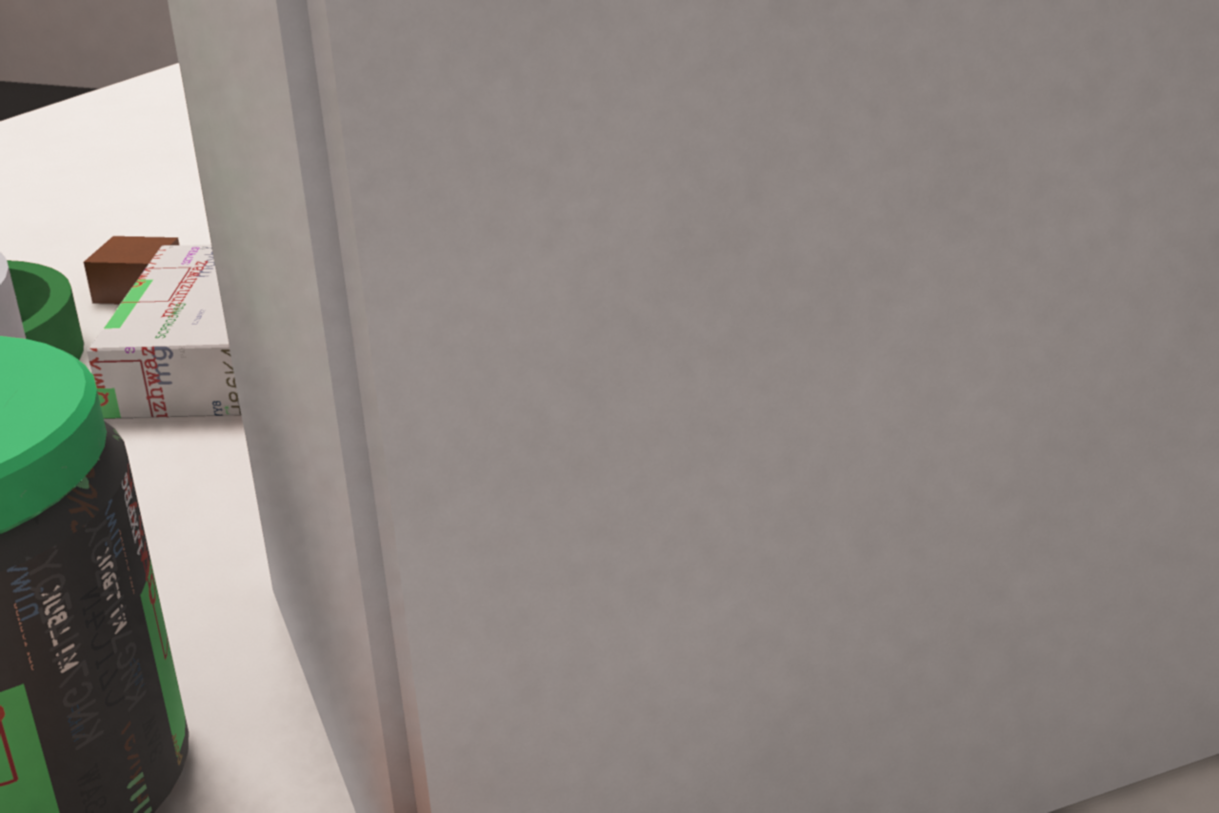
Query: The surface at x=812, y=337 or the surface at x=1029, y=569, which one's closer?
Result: the surface at x=812, y=337
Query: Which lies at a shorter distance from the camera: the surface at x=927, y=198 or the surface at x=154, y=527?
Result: the surface at x=927, y=198
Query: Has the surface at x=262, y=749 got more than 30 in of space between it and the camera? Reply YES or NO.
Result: NO
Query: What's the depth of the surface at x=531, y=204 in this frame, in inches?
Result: 9.8 in
